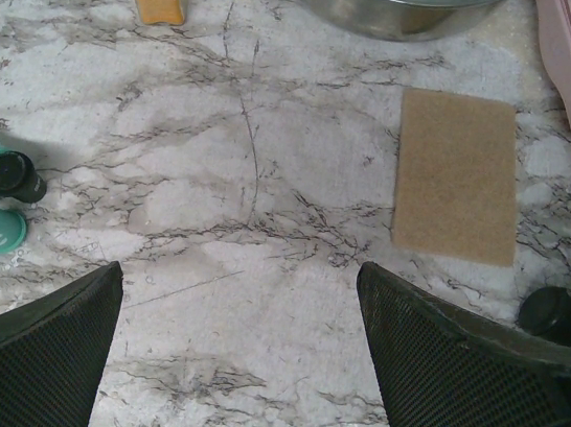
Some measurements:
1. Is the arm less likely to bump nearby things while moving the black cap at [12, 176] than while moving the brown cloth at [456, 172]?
Yes
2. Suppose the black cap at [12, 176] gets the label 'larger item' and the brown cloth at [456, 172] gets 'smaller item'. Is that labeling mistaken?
Yes
